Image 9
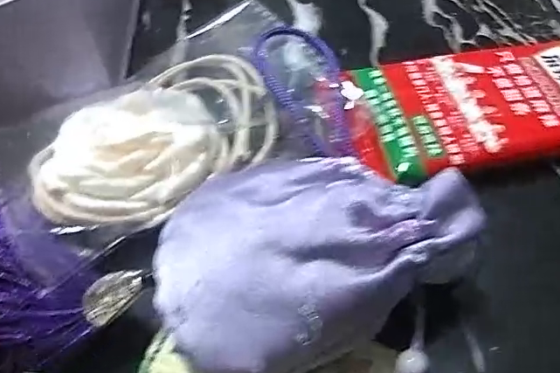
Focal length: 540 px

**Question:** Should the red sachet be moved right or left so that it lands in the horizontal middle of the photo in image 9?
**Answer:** Left.

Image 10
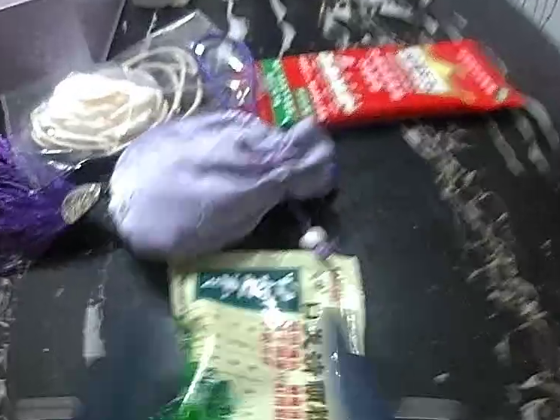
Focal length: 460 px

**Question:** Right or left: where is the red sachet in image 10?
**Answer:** Right.

